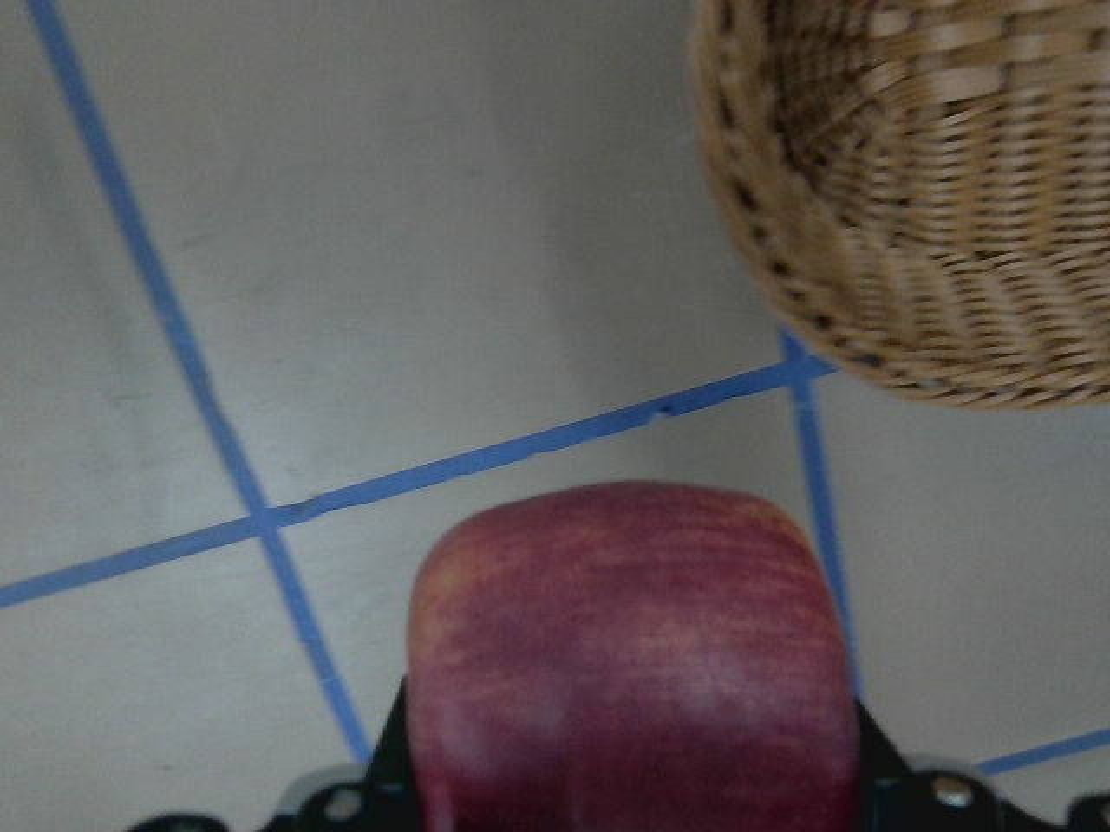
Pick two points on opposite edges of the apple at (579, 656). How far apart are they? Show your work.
Actual size ~ 7.4 cm
Edges: (410, 656), (845, 656)
Size in the image = 845 - 410 = 435 px
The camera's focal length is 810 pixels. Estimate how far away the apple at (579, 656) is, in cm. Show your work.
Depth = focal length * actual size / size in the image = 810 * 7.4 / 435 = 13.8 cm
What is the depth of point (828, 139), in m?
0.299
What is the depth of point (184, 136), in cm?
29.6
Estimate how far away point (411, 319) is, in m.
0.322
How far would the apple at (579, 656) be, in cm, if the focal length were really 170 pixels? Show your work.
Depth = focal length * actual size / size in the image = 170 * 7.4 / 435 = 2.9 cm
